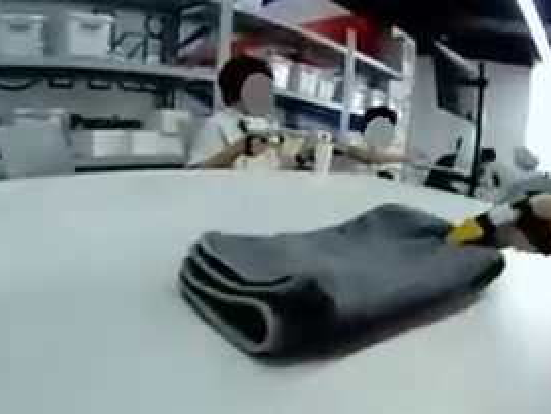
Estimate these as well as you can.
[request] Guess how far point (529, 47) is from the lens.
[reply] 506.0 cm
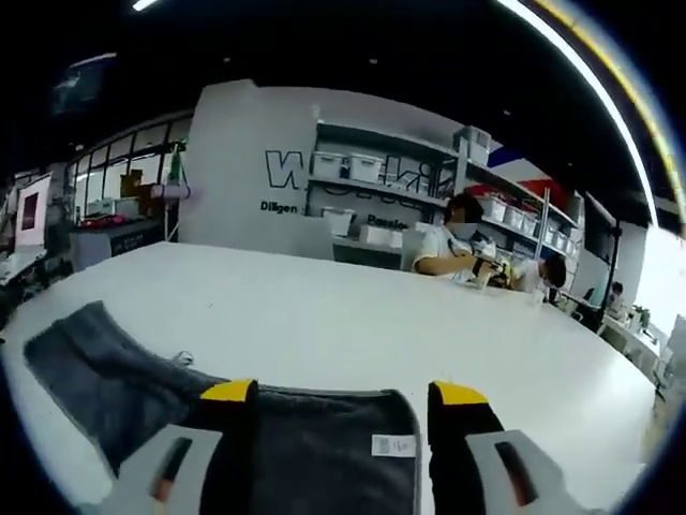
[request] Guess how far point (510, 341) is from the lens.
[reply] 48.6 cm
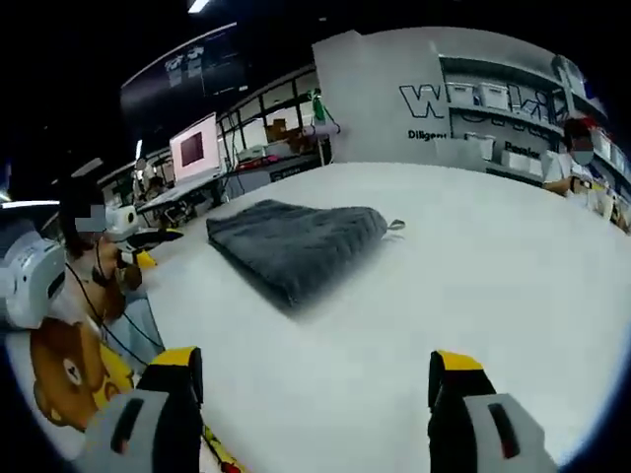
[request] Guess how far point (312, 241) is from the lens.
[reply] 27.0 cm
